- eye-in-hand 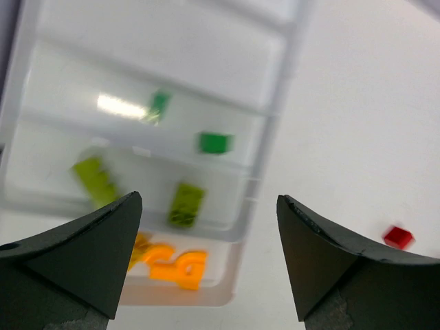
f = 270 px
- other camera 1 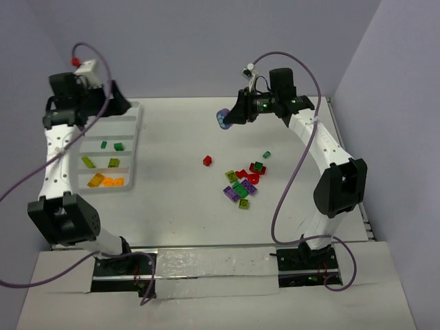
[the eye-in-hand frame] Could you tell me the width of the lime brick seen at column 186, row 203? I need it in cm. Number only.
3.2

